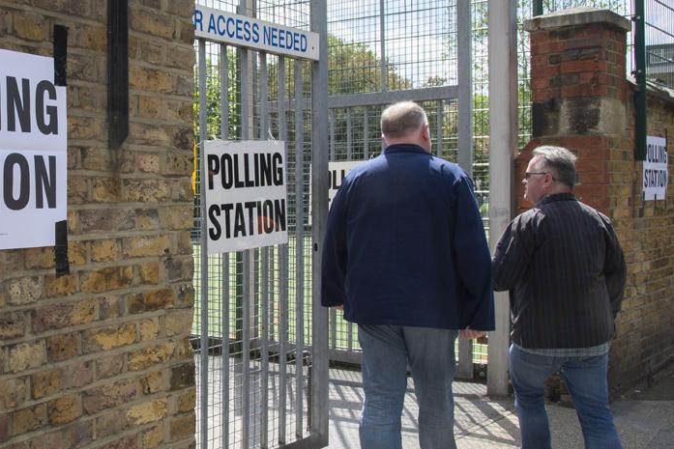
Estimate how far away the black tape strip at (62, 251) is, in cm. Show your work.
Endpoints: (60, 221), (62, 276)
Physical span: about 18.2 cm
Apparent span = sqrt((62 - 60)^2 + (276 - 221)^2) = 55 px
Focal length: about 880 px
Distance from the camera = focal length * physical span / apparent span = 880 * 18.2 / 55 = 291.2 cm
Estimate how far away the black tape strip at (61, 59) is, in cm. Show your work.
Endpoints: (60, 24), (60, 86)
Physical span: about 20.1 cm
Apparent span = 86 - 24 = 62 px
Distance from the camera = focal length * physical span / apparent span = 880 * 20.1 / 62 = 285.3 cm
